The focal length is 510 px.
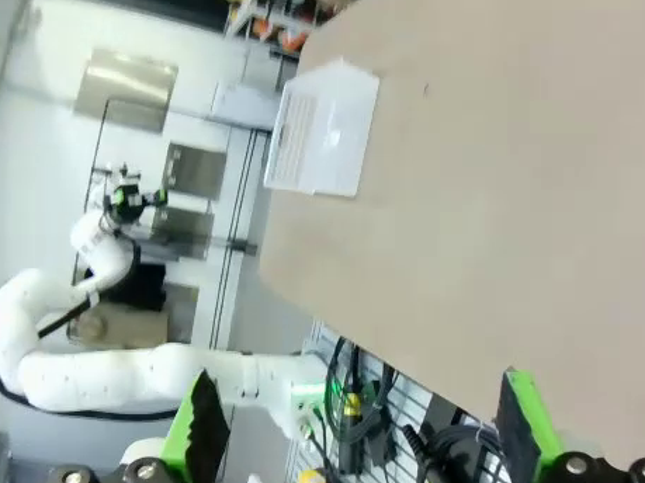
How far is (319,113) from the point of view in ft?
3.196

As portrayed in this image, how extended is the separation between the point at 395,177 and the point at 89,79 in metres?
3.892

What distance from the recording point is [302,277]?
93.1 cm

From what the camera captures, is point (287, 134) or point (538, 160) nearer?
point (538, 160)

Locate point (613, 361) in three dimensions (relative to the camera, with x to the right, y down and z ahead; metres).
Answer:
(0.221, 0.093, 0.340)

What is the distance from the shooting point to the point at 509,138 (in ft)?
1.599

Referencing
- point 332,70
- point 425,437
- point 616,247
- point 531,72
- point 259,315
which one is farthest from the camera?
point 259,315

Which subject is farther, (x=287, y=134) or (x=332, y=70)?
(x=287, y=134)

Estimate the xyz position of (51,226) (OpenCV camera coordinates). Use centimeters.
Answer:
(-223.5, -11.0, 381.2)

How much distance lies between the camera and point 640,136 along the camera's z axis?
0.343 meters

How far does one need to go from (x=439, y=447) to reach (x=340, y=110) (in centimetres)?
58.1

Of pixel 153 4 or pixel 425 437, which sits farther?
pixel 153 4

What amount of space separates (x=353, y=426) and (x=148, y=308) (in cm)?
349.4

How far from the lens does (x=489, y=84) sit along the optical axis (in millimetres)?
526

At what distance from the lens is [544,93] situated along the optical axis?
0.447 metres

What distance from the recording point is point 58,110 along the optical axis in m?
3.709

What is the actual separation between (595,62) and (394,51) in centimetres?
39.7

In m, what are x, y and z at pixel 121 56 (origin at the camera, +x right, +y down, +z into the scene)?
(-1.681, -1.513, 3.833)

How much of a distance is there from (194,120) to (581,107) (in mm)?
4054

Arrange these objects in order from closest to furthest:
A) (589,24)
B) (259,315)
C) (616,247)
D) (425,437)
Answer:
(616,247) → (589,24) → (425,437) → (259,315)

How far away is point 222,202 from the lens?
4.323m

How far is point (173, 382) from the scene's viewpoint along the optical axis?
0.892 meters

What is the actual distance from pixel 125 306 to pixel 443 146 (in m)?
3.879
